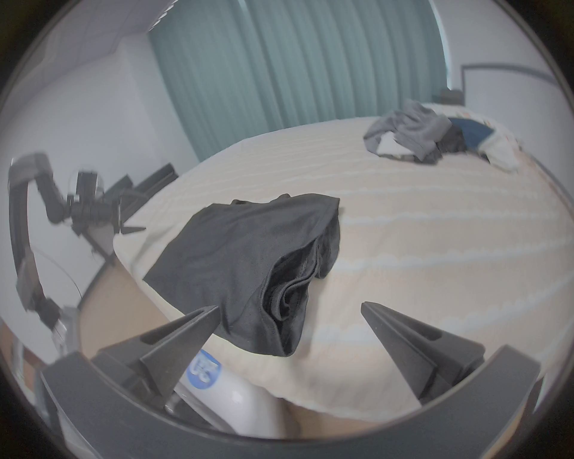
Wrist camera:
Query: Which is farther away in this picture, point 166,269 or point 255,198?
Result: That's point 255,198.
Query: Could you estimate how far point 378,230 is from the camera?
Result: 185 millimetres from the camera.
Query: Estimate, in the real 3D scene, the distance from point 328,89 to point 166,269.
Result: 1717 millimetres
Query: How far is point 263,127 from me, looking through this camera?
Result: Around 1587 millimetres.
